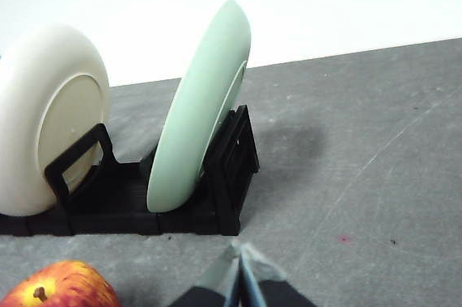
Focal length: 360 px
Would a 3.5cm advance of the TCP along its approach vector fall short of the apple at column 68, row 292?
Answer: Yes
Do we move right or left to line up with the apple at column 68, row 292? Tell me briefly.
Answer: Hmm, left.
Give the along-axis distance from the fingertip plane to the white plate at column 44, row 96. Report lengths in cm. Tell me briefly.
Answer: Something like 20.4cm.
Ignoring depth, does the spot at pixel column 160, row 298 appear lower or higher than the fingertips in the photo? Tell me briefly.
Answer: The spot at pixel column 160, row 298 is lower in the photo.
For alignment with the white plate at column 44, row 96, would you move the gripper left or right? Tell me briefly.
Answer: Confirmed: left.
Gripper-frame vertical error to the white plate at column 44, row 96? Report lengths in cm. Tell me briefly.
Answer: You'd move 2.8cm up.
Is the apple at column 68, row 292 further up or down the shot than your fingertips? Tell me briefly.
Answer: The apple at column 68, row 292 is further down in the shot.
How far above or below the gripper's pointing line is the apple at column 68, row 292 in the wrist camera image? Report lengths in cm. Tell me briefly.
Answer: Move 6.8cm down.
